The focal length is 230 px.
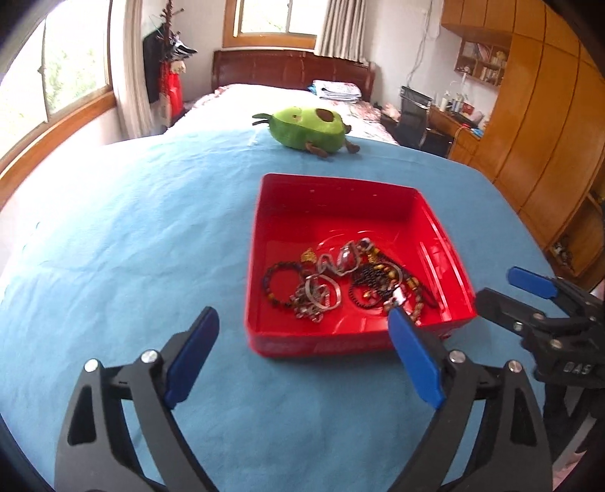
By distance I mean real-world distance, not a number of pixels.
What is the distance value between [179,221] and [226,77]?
8.388 ft

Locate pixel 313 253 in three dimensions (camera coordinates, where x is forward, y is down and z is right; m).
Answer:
(0.316, 0.005, 0.013)

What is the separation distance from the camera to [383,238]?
35.5 cm

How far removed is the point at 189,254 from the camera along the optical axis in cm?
29.0

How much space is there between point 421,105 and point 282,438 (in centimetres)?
233.2

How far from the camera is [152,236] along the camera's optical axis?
11.90 inches

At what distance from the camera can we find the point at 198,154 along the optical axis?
18.67 inches

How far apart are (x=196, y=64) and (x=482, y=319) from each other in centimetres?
302.4

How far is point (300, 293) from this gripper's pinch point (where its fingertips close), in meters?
0.138

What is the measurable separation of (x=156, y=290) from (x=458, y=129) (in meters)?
2.619

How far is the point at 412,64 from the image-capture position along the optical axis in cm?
192.4

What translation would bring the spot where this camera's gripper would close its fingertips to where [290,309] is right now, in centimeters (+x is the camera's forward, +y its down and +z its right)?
(12.9, 3.4, -1.4)

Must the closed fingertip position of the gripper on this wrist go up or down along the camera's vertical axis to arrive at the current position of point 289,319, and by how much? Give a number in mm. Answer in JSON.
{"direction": "down", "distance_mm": 44}

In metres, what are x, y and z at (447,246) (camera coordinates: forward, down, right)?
(0.274, -0.003, 0.195)

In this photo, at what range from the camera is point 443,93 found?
211.5 cm

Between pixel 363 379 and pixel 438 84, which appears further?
pixel 438 84

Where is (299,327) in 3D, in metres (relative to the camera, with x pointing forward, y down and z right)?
(0.246, 0.087, -0.005)

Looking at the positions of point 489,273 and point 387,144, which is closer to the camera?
point 489,273

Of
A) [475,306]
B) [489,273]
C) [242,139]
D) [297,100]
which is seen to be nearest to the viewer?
[475,306]

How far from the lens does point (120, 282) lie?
0.243 meters

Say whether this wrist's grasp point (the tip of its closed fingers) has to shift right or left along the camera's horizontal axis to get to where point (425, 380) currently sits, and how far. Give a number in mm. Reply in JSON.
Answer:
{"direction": "right", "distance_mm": 46}

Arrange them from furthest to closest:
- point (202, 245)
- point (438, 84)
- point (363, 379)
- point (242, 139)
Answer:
point (438, 84), point (242, 139), point (202, 245), point (363, 379)

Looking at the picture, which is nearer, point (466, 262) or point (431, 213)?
point (431, 213)

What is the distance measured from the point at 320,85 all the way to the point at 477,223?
210.8cm

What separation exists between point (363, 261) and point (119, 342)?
1.101 ft

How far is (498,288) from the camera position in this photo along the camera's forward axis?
313 millimetres

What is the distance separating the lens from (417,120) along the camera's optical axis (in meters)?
1.832
